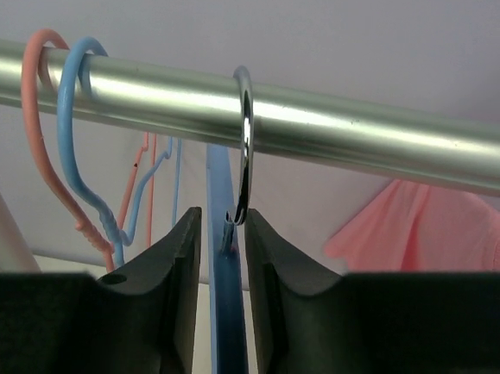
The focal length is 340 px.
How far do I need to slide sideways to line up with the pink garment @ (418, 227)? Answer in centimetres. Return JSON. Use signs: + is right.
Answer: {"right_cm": 18.8}
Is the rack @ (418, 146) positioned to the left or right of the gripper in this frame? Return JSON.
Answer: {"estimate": "right"}
